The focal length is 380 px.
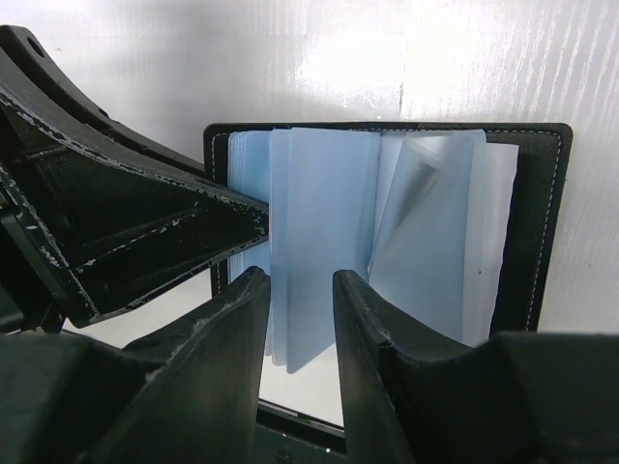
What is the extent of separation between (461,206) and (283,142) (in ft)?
0.24

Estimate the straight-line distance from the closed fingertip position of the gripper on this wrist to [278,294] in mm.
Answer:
14

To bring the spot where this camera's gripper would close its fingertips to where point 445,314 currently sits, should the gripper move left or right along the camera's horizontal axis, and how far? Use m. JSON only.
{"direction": "right", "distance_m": 0.057}

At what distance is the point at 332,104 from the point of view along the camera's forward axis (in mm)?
186

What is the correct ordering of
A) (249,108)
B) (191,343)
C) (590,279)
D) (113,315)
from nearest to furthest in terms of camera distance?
(191,343) → (113,315) → (590,279) → (249,108)

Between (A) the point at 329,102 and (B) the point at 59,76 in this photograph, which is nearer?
(B) the point at 59,76

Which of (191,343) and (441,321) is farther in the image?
(441,321)

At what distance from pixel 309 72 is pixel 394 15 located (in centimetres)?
4.5

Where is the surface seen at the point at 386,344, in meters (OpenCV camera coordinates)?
(0.015, 0.023, 0.074)

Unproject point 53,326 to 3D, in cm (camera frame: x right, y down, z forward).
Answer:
(-8.9, 3.4, 13.1)

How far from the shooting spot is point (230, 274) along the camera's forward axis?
18.4cm

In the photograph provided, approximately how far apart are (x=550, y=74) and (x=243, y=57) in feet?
0.47

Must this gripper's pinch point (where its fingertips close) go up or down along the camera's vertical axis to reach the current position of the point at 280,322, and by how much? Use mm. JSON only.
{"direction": "down", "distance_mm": 20}

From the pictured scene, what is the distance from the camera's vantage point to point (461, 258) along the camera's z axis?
14.6 cm

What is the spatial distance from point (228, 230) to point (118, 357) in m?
0.12

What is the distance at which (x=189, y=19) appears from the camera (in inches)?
7.95

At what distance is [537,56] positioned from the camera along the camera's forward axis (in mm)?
152

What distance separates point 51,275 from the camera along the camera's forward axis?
0.423ft

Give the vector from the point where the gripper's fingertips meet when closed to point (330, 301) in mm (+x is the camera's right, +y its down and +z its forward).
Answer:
(13, 14, 24)

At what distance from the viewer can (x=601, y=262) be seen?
0.530 feet

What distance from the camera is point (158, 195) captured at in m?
0.14

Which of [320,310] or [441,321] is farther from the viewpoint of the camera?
[320,310]

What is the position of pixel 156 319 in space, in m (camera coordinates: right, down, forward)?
(-0.105, 0.063, 0.264)

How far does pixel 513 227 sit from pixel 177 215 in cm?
13.8

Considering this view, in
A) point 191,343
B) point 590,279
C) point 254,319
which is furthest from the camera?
point 590,279

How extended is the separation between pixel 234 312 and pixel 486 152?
0.12 m

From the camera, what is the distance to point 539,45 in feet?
0.50
